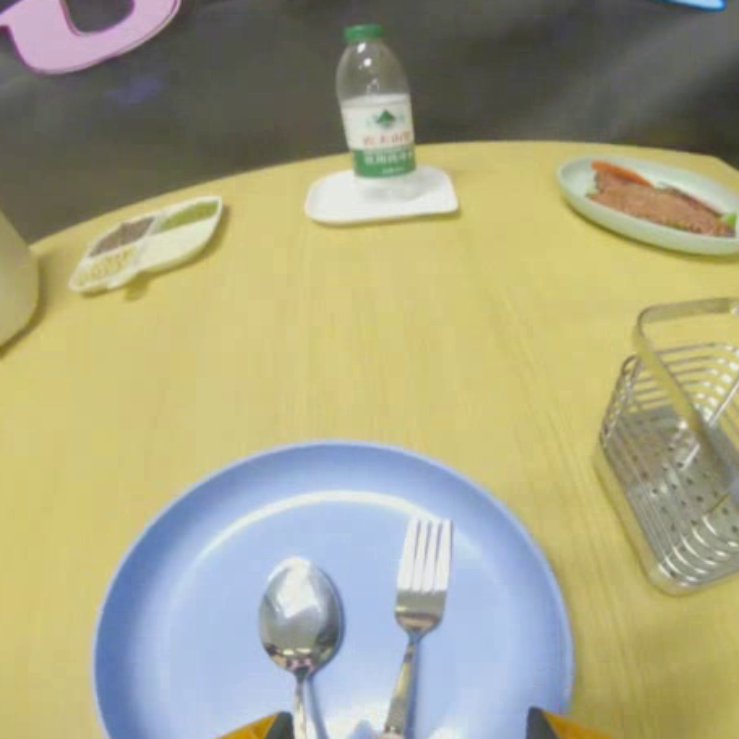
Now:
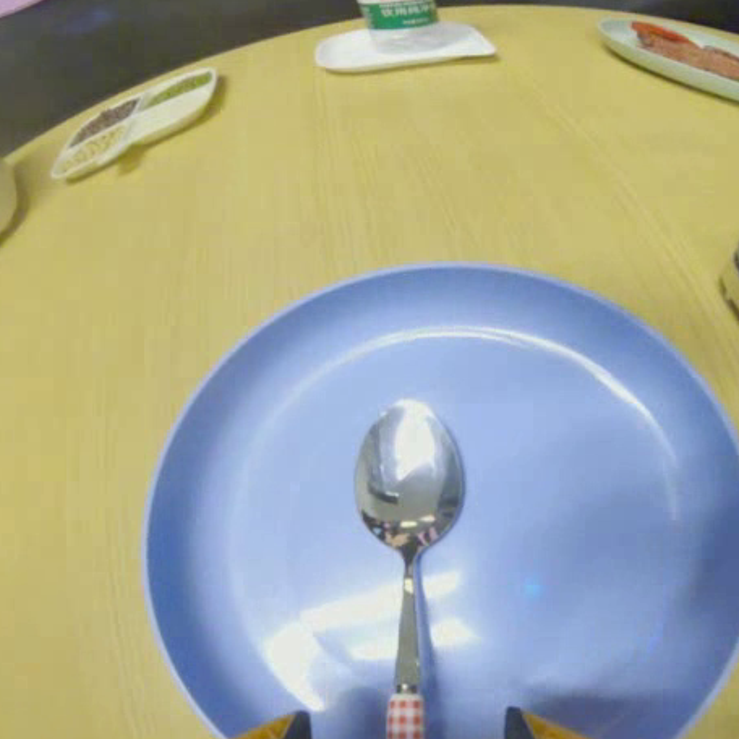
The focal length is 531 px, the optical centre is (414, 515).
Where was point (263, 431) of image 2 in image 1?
[198, 561]
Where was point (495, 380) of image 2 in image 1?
[379, 538]
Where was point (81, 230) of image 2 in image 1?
[86, 349]
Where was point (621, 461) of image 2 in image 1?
[470, 609]
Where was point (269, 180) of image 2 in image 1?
[243, 336]
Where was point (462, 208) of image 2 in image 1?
[388, 383]
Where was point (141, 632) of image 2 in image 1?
[84, 702]
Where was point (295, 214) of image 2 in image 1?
[256, 374]
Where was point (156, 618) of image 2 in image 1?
[96, 690]
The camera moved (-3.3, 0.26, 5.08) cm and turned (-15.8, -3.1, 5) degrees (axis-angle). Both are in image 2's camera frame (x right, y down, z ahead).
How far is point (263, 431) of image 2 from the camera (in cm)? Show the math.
Match in image 1: (198, 561)
Lens distortion: too large to triangulate
Depth: about 18.5 cm
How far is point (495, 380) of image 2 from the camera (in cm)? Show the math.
Match in image 1: (379, 538)
Lens distortion: too large to triangulate
Depth: about 18.0 cm
